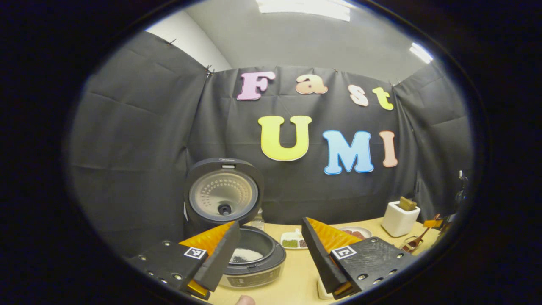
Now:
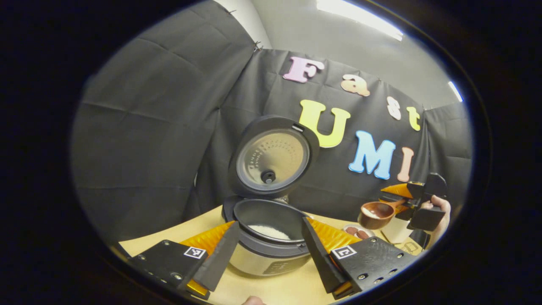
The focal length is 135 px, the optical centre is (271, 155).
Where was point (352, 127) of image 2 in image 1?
[318, 130]
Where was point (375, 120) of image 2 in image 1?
[340, 115]
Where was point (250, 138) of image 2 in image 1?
[190, 185]
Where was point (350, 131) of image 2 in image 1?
[317, 135]
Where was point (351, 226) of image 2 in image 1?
[345, 229]
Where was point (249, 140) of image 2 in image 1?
[191, 187]
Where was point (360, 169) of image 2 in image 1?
[338, 170]
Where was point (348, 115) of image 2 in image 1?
[309, 119]
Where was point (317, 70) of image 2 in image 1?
[269, 81]
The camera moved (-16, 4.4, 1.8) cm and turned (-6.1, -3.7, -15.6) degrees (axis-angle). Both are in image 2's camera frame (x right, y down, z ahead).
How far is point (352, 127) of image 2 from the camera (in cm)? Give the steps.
In image 1: (318, 130)
Lens distortion: too large to triangulate
Depth by eye ~ 85.0 cm
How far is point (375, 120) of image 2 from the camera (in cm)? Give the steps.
In image 1: (340, 115)
Lens distortion: too large to triangulate
Depth by eye ~ 81.2 cm
